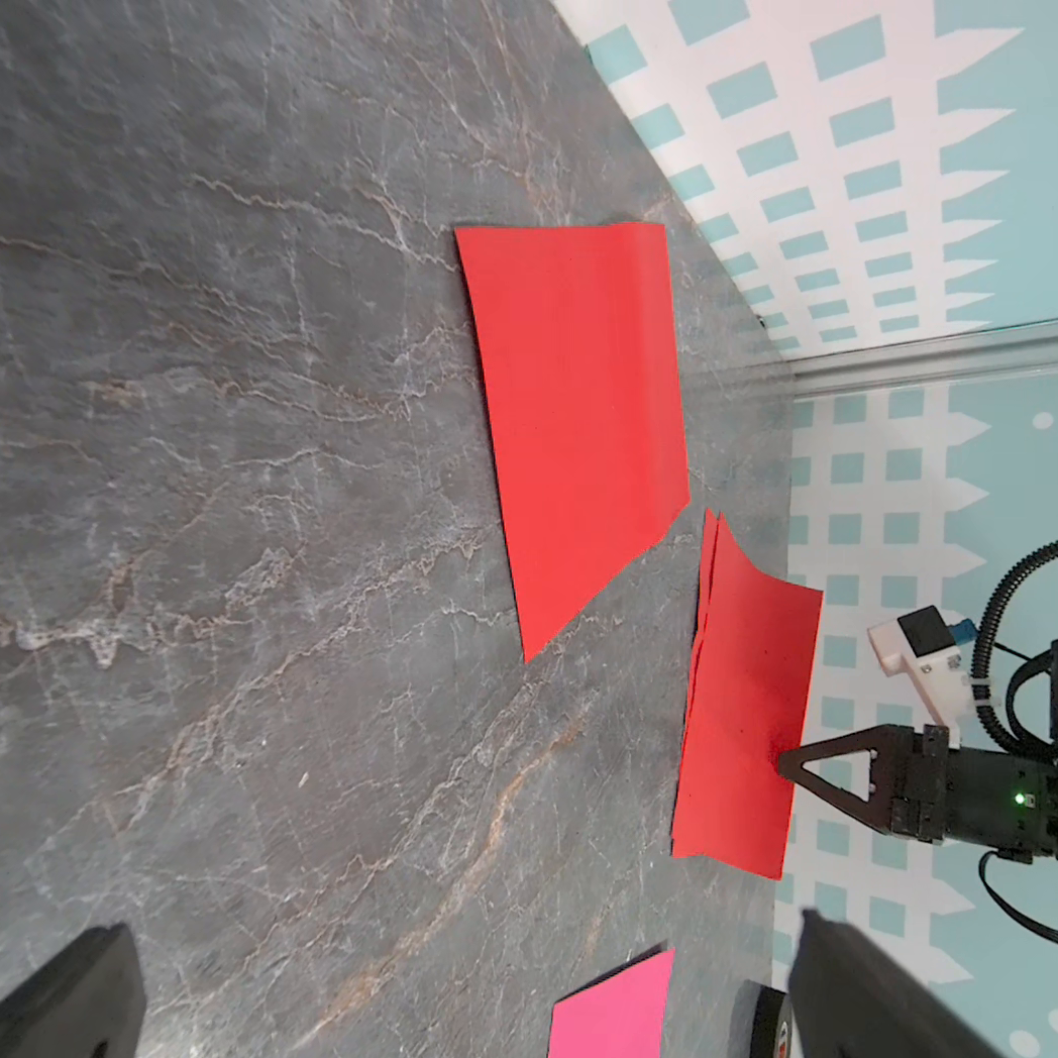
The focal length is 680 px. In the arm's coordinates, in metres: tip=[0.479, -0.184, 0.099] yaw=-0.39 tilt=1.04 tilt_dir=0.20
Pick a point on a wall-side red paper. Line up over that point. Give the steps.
Wall-side red paper: at (569, 292)
Where the gripper would land: (141, 853)
Offset right in the picture ≈ 0.181 m
Offset up in the picture ≈ 0.174 m
Picture right, in the arm's axes = (cos(yaw), sin(yaw)) = (cos(-0.39), sin(-0.39)) = (0.925, -0.380)
Picture up, in the arm's axes = (-sin(yaw), cos(yaw)) = (0.380, 0.925)
Move = offset right * picture right + offset up * picture up = 0.181 * (0.925, -0.380) + 0.174 * (0.380, 0.925) = (0.234, 0.092) m
New position = tip + move = (0.479, -0.184) + (0.234, 0.092) = (0.713, -0.092) m
Length of the move = sqrt(0.234^2 + 0.092^2) = 0.251 m
Lined up to begin with (within 0.02 m)? 0.251 >= 0.02, so no
